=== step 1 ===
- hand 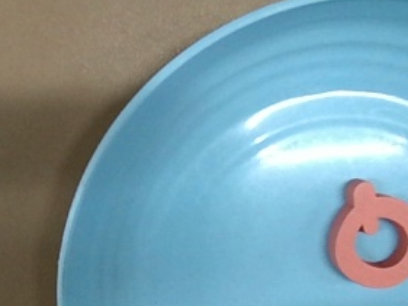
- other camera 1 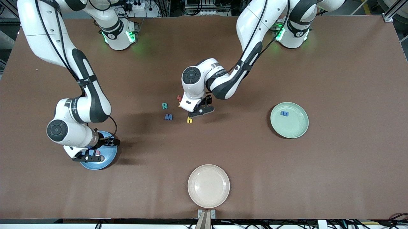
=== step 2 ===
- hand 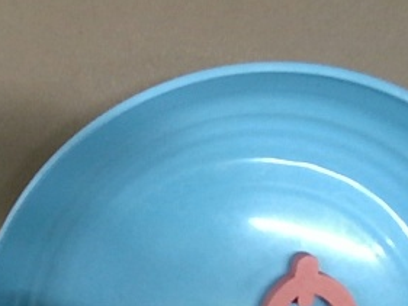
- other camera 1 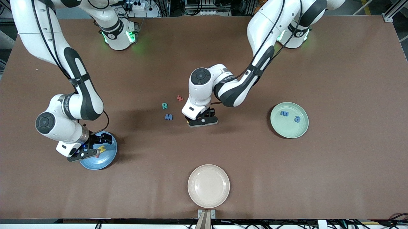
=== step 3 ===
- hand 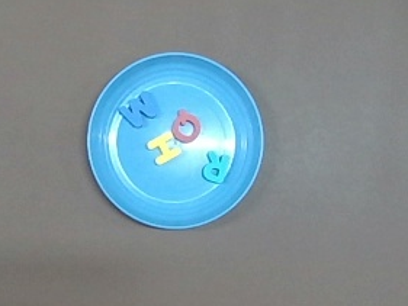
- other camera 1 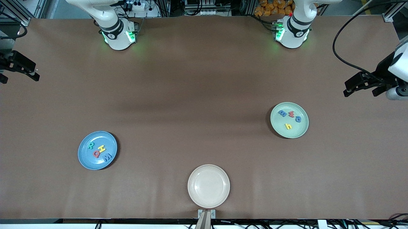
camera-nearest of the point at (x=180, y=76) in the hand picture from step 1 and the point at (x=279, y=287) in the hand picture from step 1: The point at (x=180, y=76) in the hand picture from step 1
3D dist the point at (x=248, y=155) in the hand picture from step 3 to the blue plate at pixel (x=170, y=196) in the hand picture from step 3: 101mm
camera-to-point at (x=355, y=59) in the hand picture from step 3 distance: 682mm
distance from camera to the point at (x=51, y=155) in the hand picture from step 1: 197mm
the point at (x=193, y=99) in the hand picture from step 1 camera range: 187mm
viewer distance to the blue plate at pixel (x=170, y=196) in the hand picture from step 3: 653mm
